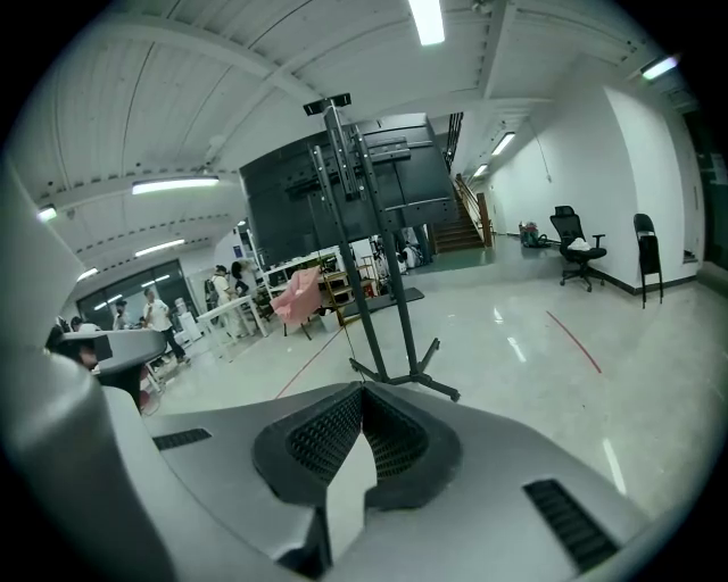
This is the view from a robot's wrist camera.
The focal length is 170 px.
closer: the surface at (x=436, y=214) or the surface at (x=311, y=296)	The surface at (x=436, y=214).
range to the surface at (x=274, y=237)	89 cm.
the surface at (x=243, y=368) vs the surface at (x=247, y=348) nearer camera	The surface at (x=243, y=368).
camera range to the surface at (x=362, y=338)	190 cm.
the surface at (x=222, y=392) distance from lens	144 cm.
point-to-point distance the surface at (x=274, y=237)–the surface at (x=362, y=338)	138 cm.
